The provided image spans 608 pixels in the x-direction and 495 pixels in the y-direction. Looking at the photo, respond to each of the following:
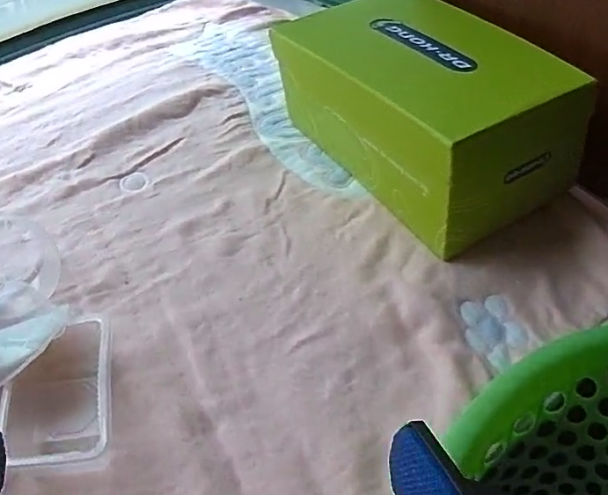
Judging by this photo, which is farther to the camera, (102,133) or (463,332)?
(102,133)

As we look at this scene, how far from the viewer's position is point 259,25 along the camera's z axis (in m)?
0.64

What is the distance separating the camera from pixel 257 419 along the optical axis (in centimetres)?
25.0

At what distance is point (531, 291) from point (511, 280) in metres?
0.01

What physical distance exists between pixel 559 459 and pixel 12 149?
0.51 m

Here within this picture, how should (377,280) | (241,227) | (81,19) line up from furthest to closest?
(81,19)
(241,227)
(377,280)

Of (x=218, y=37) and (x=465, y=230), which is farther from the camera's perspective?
(x=218, y=37)

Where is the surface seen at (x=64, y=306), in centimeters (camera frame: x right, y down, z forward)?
(-14.5, 3.6, 30.6)

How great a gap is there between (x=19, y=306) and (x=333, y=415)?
203mm

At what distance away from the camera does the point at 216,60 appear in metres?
0.57

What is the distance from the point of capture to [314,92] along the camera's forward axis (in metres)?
0.39

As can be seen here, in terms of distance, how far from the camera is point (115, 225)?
36.2cm

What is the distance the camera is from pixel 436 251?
32.8 centimetres

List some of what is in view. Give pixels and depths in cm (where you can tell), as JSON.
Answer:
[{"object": "clear rectangular tray", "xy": [62, 406]}, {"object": "green box", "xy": [440, 124], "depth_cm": 28.0}]

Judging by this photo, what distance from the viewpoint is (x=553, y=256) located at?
32.5 cm

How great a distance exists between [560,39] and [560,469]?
287 millimetres

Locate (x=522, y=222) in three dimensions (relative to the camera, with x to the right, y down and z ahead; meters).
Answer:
(0.149, -0.018, 0.347)

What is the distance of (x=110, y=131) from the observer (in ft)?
1.47
